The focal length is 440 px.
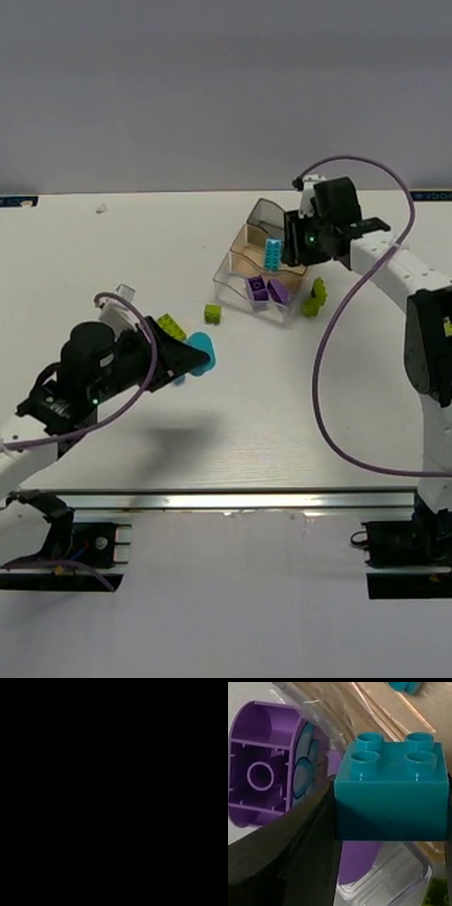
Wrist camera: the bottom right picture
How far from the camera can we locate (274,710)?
21.9 cm

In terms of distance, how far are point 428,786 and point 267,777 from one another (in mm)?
102

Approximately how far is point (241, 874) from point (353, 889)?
0.183 meters

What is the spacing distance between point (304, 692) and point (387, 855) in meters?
0.100

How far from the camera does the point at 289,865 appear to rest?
86 mm

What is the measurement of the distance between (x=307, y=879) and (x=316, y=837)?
11 mm

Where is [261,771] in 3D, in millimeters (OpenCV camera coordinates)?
(-35, -11, 210)

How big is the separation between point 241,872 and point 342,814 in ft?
0.191

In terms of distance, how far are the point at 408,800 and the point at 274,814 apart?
0.094m

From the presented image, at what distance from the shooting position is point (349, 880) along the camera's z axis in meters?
0.214

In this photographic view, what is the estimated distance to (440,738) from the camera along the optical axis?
0.220 m

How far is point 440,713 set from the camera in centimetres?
21.7

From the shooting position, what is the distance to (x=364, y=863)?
211 millimetres

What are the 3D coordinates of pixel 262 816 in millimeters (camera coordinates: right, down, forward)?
(-34, 9, 214)

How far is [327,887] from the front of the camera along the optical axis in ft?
0.394

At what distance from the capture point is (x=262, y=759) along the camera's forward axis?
0.208m

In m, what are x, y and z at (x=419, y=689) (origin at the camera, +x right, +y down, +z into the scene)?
(0.040, -0.053, 0.217)

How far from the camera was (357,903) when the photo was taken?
0.838 feet
